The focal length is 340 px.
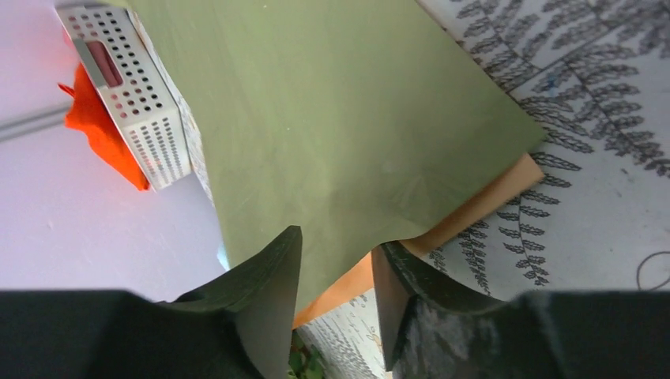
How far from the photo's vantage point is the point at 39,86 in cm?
58.3

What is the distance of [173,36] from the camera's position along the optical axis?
0.969ft

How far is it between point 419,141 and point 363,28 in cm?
3.8

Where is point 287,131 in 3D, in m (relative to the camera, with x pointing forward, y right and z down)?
(0.174, -0.026, -0.032)

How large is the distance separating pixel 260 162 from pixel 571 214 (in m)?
0.179

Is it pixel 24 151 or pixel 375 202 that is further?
pixel 24 151

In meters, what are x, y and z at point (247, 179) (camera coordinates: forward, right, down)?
(0.246, -0.065, -0.010)

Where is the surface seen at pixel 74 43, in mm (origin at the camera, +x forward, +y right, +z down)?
(455, -355, -202)

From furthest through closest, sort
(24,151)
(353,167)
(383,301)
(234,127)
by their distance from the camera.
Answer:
(24,151), (234,127), (353,167), (383,301)

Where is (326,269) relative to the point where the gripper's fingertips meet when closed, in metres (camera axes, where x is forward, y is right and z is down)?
(0.023, -0.005, 0.020)

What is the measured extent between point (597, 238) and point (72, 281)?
807 millimetres

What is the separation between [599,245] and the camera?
0.248ft

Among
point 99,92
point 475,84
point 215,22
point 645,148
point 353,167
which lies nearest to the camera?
point 645,148

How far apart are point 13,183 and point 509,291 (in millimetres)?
840

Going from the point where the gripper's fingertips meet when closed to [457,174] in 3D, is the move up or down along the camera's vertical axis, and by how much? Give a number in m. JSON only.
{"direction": "up", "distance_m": 0.023}

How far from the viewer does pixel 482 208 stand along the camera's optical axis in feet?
0.321

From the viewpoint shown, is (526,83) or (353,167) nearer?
(526,83)

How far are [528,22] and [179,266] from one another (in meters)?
0.765

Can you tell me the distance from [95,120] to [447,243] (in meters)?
0.556

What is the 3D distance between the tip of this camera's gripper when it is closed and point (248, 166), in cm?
11.5

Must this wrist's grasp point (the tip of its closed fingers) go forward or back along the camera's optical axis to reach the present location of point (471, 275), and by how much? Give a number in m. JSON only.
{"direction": "back", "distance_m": 0.032}

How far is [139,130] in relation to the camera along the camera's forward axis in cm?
47.8

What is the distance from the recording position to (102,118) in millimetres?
499

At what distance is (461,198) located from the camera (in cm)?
9.8

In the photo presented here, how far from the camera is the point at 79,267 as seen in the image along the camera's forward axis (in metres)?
0.644

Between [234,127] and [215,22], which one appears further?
[234,127]

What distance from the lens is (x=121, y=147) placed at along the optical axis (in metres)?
0.525
